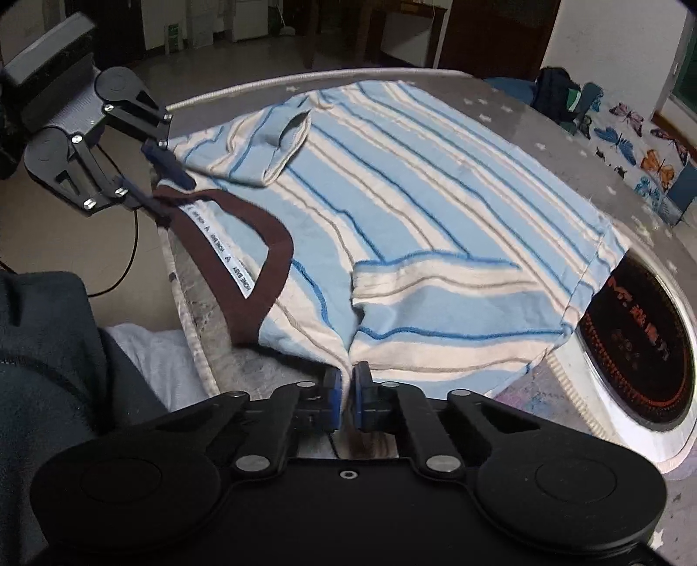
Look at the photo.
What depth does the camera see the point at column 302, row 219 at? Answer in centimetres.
approximately 24 centimetres
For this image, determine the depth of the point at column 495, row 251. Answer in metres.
approximately 0.25 metres
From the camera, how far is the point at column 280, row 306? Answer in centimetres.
approximately 19 centimetres
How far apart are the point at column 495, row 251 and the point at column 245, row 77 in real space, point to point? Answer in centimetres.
approximately 280 centimetres
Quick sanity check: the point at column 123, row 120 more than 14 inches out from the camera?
no
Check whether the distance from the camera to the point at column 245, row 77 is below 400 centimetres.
yes
